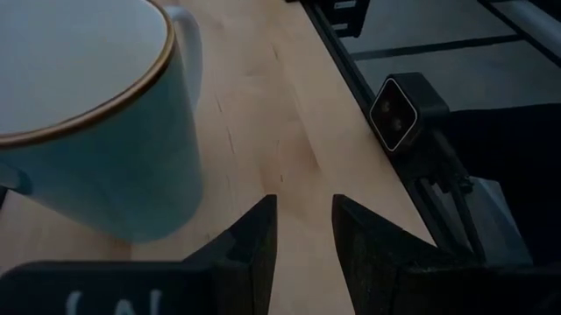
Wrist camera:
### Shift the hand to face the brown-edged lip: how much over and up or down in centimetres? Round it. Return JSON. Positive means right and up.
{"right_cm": -8, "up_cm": 3}

